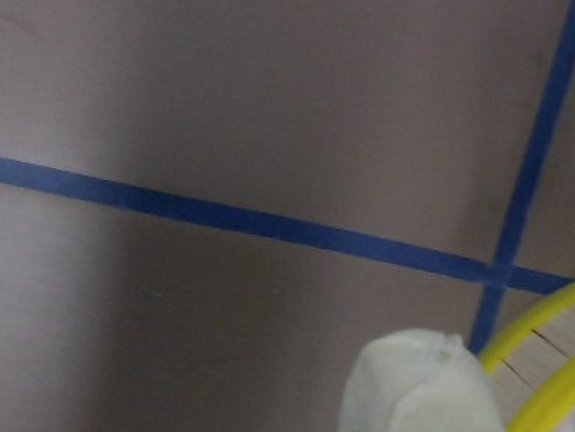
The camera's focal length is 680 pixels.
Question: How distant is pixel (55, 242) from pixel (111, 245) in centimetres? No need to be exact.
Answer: 2 cm.

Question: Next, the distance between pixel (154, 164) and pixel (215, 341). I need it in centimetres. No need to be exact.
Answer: 8 cm.

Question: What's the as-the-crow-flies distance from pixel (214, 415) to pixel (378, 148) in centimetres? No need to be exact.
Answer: 14 cm.

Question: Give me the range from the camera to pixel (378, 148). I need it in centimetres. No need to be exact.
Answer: 28 cm.

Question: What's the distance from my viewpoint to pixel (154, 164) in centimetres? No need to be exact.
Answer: 28 cm.

